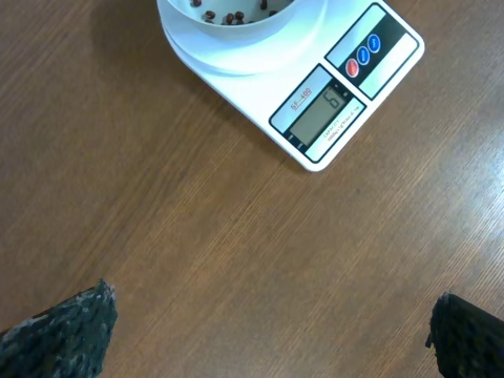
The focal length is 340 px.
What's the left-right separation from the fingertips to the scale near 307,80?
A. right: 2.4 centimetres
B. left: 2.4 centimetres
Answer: A.
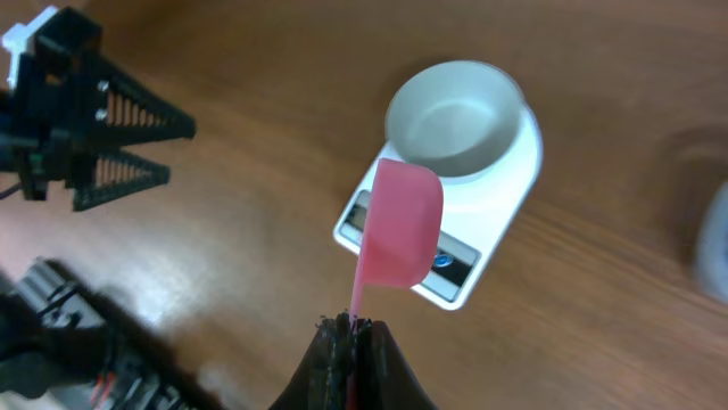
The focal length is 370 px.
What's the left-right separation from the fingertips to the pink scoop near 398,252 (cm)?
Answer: Right: 1.2 centimetres.
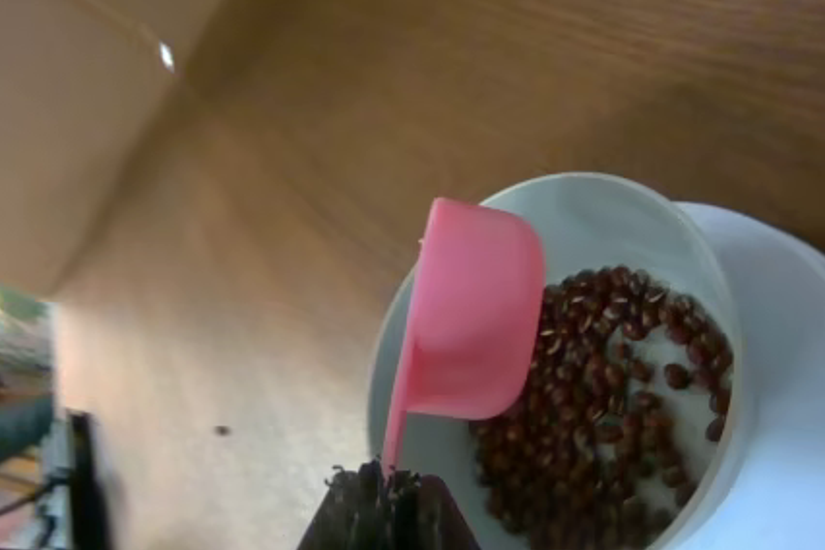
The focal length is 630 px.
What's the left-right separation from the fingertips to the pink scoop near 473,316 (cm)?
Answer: Right: 1.3 centimetres.
